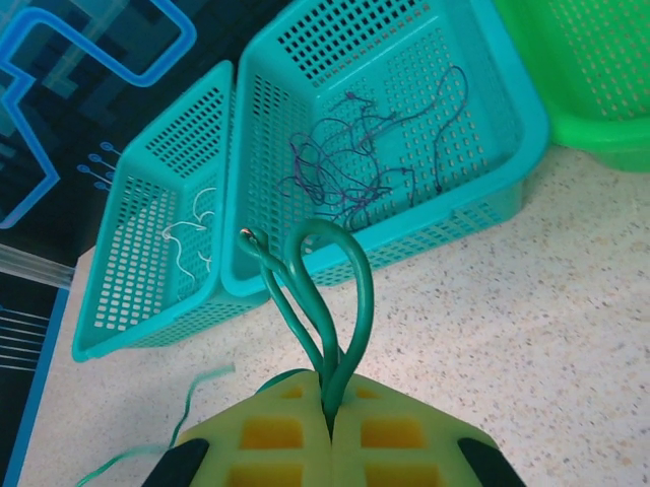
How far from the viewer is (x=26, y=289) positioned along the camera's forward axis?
84.3 centimetres

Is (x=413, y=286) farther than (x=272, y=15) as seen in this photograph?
No

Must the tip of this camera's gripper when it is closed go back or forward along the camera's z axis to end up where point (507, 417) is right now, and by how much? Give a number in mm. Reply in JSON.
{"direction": "forward", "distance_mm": 168}

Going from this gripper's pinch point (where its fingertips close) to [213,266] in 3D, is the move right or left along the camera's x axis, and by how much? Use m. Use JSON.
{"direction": "left", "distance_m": 0.100}

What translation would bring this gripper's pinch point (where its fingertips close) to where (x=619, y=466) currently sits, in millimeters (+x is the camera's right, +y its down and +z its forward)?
(162, 87, 127)

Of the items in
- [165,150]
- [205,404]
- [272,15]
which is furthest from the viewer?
[165,150]

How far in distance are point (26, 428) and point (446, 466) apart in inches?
36.59

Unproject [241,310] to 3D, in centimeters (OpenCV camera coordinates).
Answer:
(-9.4, 7.0, 43.6)

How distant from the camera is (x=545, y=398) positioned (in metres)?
0.25

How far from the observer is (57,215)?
0.76 meters

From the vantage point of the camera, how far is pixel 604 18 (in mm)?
328

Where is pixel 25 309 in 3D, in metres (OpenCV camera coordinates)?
(-0.632, 0.131, 0.827)

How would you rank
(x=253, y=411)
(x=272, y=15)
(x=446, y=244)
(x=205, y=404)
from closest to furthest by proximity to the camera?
(x=253, y=411) → (x=446, y=244) → (x=205, y=404) → (x=272, y=15)

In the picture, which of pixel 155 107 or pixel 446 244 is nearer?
pixel 446 244

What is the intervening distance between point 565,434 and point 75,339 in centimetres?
49.6

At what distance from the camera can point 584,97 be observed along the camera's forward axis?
0.31 meters

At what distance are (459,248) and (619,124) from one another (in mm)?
150

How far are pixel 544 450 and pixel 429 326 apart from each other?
0.367 ft

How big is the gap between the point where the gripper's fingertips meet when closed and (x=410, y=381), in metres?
0.24

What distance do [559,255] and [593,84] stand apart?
146mm

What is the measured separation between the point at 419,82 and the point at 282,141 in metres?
0.16

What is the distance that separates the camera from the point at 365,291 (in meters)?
0.08

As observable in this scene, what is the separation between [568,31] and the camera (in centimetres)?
34.3

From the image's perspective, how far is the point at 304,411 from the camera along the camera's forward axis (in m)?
0.07

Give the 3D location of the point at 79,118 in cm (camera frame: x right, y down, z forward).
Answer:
(-36.7, -19.2, 58.5)

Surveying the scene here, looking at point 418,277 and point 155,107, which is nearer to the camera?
point 418,277

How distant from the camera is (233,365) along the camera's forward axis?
440mm
